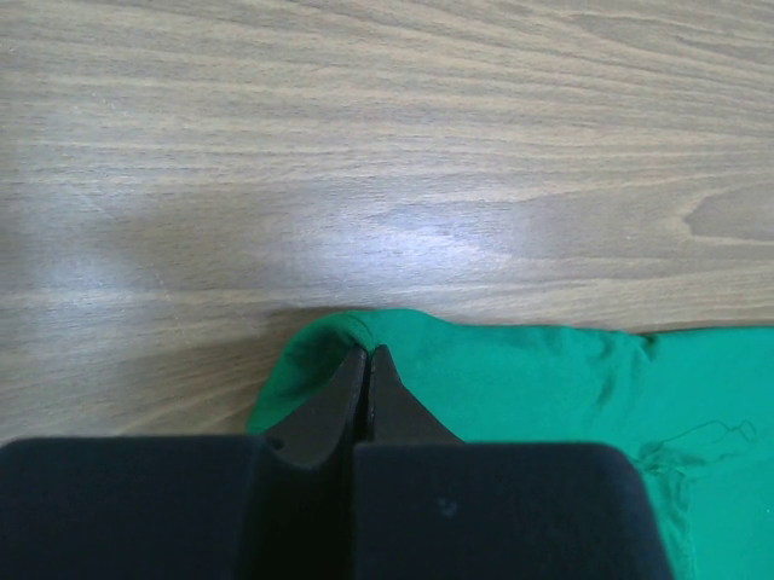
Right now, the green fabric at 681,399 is 8.0 in from the gripper tips.
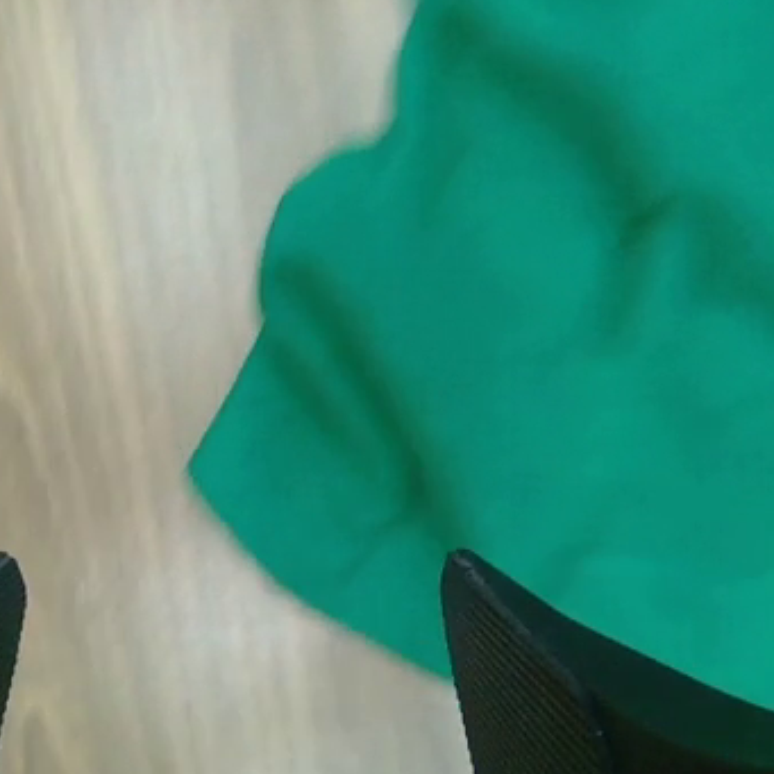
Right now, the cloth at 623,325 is 5.6 in from the gripper tips.
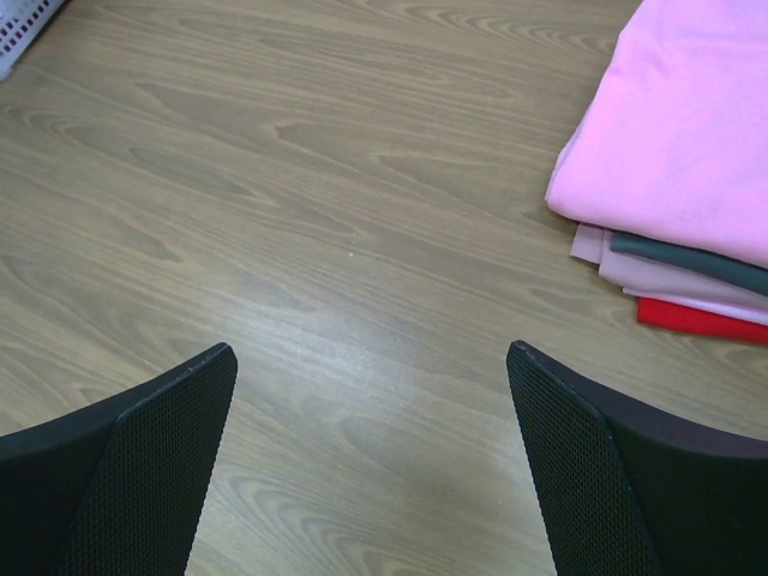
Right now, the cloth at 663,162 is 9.6 in from the gripper tips.
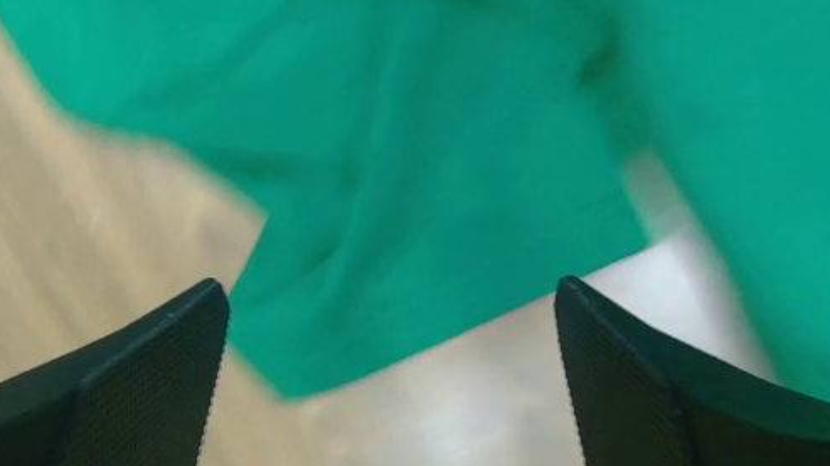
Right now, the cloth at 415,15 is 4.4 in from the gripper tips.
